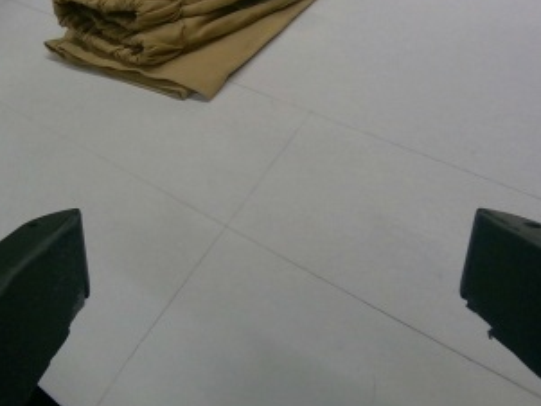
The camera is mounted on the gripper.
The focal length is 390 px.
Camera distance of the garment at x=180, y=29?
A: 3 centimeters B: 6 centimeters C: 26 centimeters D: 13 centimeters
C
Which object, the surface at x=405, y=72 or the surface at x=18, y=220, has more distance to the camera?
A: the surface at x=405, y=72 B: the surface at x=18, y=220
A
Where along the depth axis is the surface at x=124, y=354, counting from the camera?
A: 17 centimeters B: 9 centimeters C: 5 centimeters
A
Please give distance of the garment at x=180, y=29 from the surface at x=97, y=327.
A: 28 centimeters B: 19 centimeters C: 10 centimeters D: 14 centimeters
B
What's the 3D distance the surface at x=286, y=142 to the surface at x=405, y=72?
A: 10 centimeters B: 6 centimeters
A
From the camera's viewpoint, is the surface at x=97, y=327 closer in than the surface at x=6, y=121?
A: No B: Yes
B
